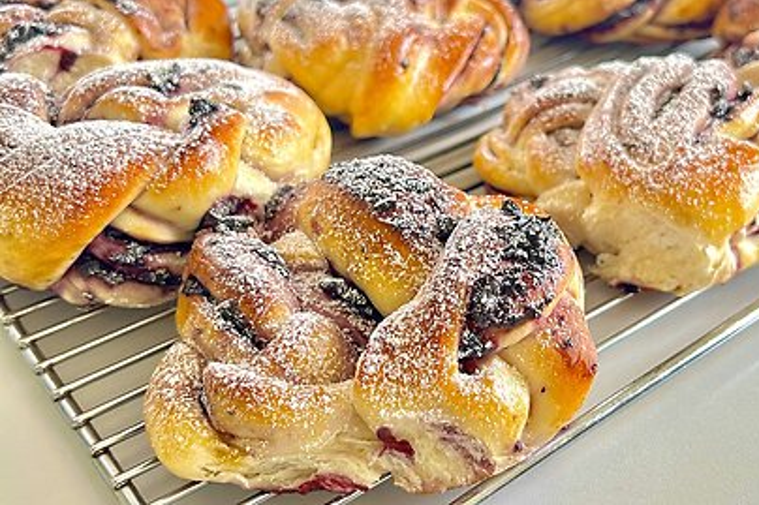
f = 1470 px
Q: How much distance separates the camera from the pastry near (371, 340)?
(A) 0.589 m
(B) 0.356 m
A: (B)
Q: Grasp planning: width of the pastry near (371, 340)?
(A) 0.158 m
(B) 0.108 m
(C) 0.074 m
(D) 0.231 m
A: (B)
